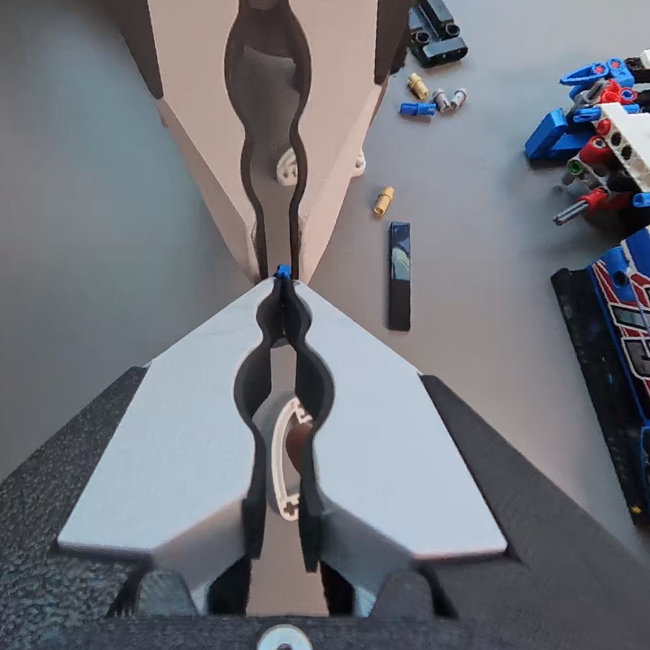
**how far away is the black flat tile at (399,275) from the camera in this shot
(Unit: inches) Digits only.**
7.7

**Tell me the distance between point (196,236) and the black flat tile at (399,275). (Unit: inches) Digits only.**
3.4

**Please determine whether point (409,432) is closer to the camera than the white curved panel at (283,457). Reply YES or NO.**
YES

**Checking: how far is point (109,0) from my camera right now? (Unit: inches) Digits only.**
4.8

